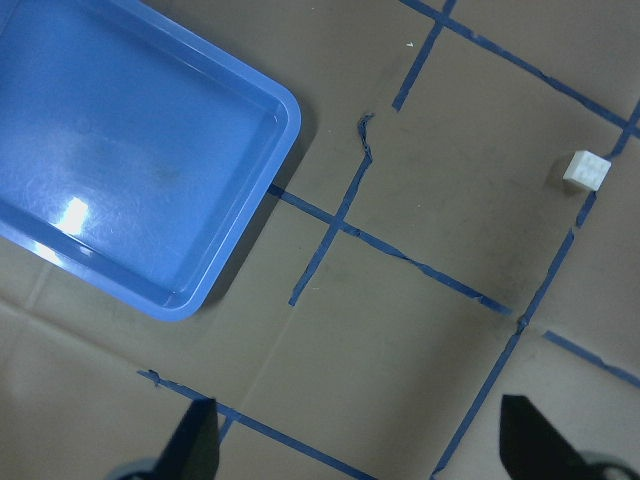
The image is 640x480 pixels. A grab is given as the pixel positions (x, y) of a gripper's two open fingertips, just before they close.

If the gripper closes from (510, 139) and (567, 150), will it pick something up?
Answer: No

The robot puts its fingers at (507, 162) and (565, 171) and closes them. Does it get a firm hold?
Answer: No

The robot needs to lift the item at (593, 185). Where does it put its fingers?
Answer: [[551, 158], [609, 188]]

